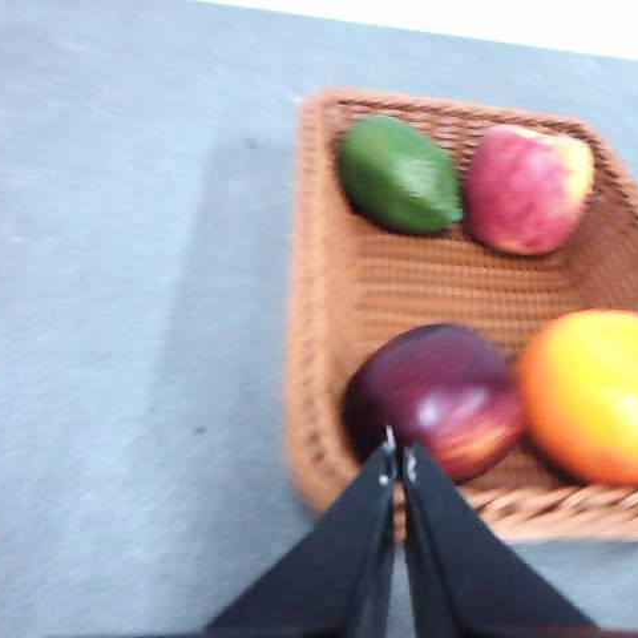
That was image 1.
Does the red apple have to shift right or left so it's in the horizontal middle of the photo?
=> left
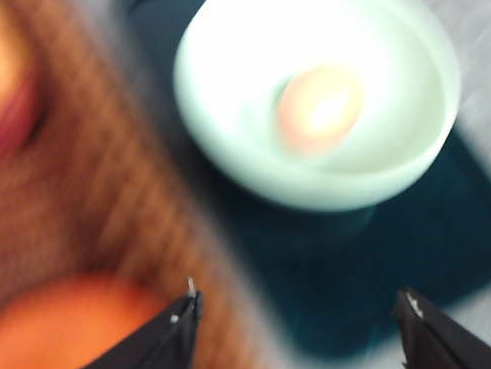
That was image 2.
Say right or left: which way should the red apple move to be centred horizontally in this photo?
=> right
